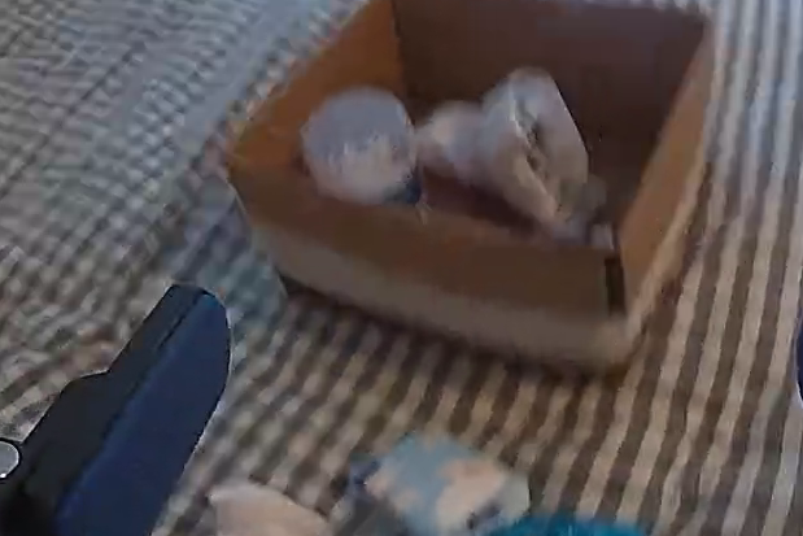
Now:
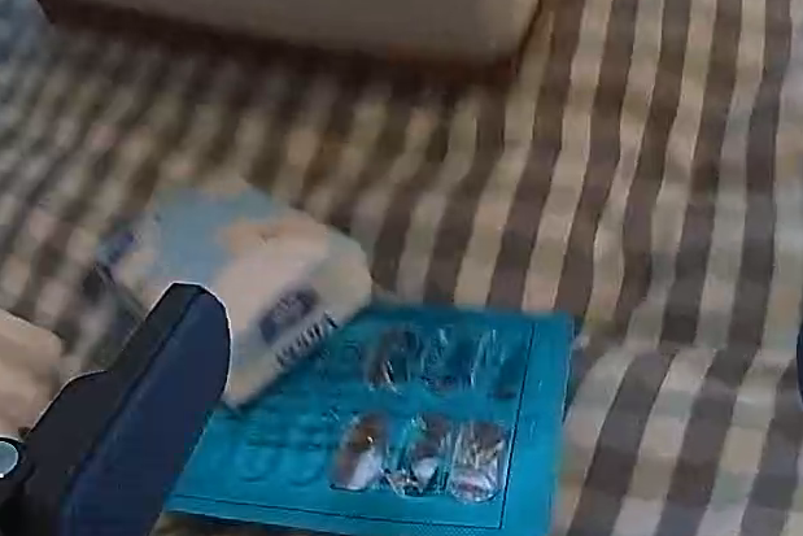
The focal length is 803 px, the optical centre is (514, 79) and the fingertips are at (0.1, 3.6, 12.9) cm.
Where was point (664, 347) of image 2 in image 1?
out of view
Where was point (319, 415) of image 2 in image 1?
out of view
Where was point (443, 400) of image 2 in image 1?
out of view
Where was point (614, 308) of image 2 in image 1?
[671, 523]
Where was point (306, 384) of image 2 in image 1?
out of view
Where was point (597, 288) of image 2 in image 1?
[662, 512]
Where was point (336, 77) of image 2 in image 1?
[504, 366]
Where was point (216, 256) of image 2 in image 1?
[439, 482]
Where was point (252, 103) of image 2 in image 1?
[447, 378]
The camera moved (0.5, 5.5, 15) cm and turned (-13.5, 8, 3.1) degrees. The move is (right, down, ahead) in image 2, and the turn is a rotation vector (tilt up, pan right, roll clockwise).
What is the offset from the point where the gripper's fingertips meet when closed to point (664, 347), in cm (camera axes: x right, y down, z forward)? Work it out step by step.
Same point in image 1: out of view, so can't triangulate
Depth ≈ 19.7 cm
Right of the camera ≈ 3.9 cm
Down from the camera ≈ 6.9 cm
From the fingertips = (right, down, depth) - fingertips = (3.9, 6.9, 19.7) - (0.1, 3.6, 12.9) = (3.8, 3.3, 6.8) cm
Between the fingers? no
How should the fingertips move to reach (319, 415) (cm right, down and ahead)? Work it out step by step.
Same point in image 1: out of view, so can't triangulate
Depth ≈ 17.1 cm
Right of the camera ≈ -4.5 cm
Down from the camera ≈ 7.8 cm
From the fingertips = (right, down, depth) - fingertips = (-4.5, 7.8, 17.1) - (0.1, 3.6, 12.9) = (-4.6, 4.2, 4.2) cm
Between the fingers? no
